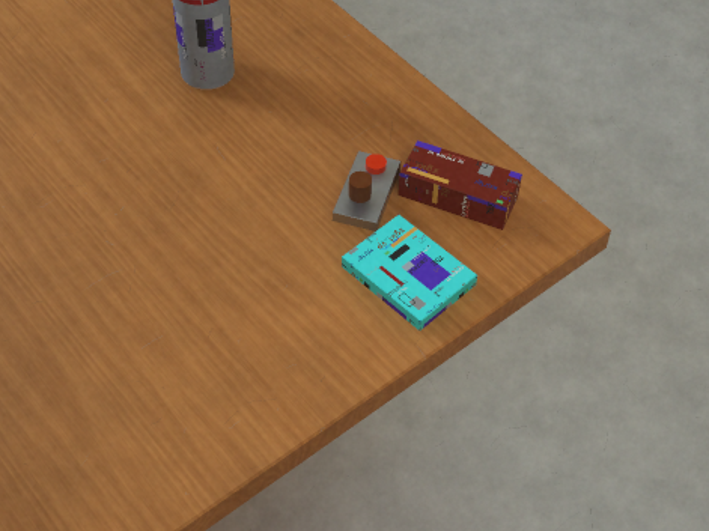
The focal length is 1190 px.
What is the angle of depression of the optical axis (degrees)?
52
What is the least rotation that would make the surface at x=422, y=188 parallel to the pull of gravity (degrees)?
1
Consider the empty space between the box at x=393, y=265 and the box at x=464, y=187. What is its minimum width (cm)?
3.2
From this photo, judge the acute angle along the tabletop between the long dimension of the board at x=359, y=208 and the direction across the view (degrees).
73
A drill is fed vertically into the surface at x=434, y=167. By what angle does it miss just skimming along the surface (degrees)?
90
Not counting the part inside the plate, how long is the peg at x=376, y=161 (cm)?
0.7
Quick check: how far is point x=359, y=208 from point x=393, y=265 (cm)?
7.4
